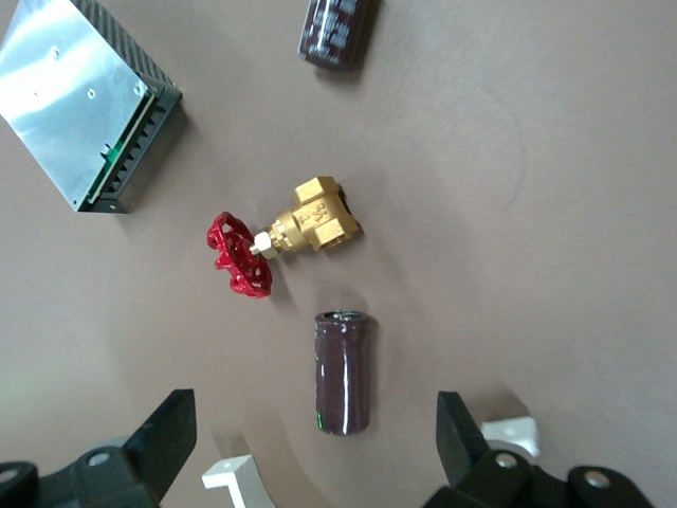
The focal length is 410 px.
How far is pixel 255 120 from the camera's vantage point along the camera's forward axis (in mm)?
251

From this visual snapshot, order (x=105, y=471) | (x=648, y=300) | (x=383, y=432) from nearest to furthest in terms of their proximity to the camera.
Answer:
(x=105, y=471)
(x=648, y=300)
(x=383, y=432)

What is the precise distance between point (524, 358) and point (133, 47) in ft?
1.01

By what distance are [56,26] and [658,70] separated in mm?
333

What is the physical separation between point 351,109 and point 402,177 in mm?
48

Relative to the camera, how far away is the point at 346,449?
0.24 meters

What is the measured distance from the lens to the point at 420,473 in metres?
0.23

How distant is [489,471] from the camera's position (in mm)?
100

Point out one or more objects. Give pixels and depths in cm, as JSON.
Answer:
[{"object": "dark brown capacitor", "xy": [343, 374], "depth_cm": 21.6}, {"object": "red handwheel", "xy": [249, 276], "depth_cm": 21.9}, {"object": "metal power supply box", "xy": [85, 107], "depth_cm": 25.3}]

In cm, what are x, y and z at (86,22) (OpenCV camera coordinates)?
(-15.6, -14.4, 24.8)

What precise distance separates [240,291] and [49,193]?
0.22 meters

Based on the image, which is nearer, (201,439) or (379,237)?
(379,237)

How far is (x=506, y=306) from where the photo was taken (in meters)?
0.20

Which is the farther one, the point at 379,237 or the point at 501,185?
the point at 379,237

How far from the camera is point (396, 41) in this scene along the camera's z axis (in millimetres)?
215

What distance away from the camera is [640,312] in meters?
0.18

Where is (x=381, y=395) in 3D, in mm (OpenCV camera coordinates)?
(22, 78, 233)

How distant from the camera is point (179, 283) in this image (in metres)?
0.28
